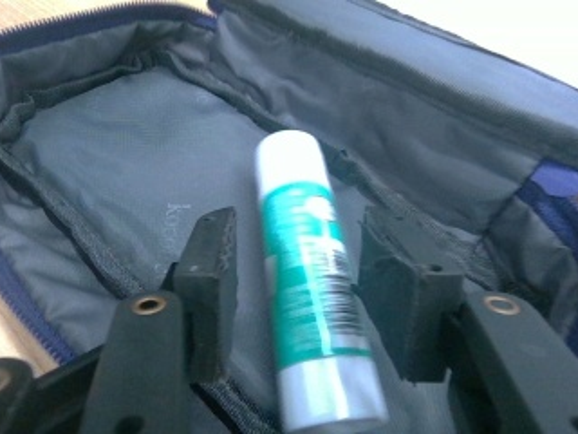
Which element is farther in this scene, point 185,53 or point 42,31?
point 185,53

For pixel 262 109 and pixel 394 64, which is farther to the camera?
pixel 262 109

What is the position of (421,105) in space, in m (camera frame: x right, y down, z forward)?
(0.050, -0.042, 0.150)

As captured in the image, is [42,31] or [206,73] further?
[206,73]

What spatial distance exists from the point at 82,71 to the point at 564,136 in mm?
189

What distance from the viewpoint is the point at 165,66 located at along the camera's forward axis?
7.61 inches

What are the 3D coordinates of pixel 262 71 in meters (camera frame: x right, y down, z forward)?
(-0.012, -0.068, 0.183)

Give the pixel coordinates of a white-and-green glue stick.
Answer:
(304,272)

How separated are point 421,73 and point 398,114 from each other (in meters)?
0.017

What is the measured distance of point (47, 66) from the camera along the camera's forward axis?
0.158 metres

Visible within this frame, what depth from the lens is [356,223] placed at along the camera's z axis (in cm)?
15.0

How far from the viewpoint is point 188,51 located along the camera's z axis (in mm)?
195

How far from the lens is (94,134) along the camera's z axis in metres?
0.162

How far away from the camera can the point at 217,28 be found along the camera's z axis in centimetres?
18.9

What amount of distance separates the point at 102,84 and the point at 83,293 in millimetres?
110

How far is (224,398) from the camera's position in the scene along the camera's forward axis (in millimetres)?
92

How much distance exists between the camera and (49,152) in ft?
0.492

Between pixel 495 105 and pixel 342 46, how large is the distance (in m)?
0.064
